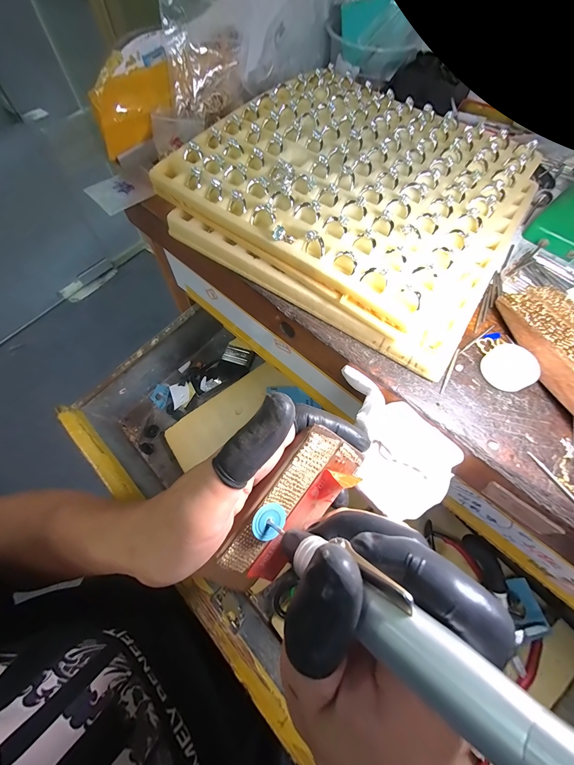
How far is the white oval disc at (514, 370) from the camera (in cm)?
20.7
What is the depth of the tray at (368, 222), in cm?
26.5
